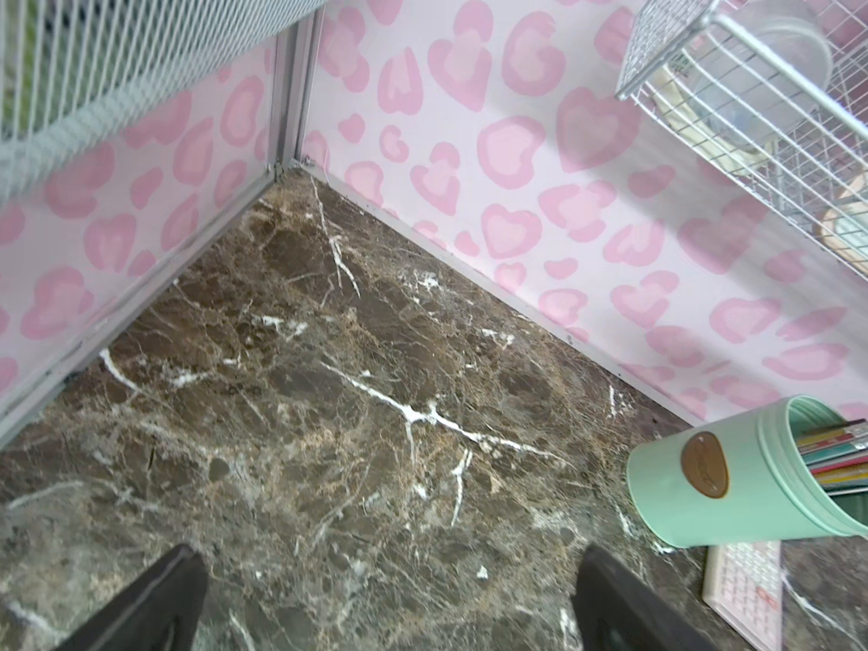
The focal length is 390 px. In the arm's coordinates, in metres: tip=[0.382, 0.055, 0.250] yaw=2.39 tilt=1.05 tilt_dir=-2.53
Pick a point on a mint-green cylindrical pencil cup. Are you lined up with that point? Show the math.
Mint-green cylindrical pencil cup: pixel (724, 484)
Spot straight below the gripper: (278, 588)
Offset right in the picture ≈ 0.363 m
Offset up in the picture ≈ 0.074 m
Picture right, in the arm's axes = (cos(yaw), sin(yaw)) = (cos(2.39), sin(2.39)) = (-0.731, 0.683)
Picture up, in the arm's axes = (-sin(yaw), cos(yaw)) = (-0.683, -0.731)
Move = offset right · picture right + offset up · picture up = 0.363 · (-0.731, 0.683) + 0.074 · (-0.683, -0.731) = (-0.316, 0.194) m
Goal = tip + move = (0.382, 0.055) + (-0.316, 0.194) = (0.066, 0.249) m
Length of the move = √((-0.316)² + 0.194²) = 0.371 m
Lined up (within 0.02 m)? 0.371 ≥ 0.02, so no
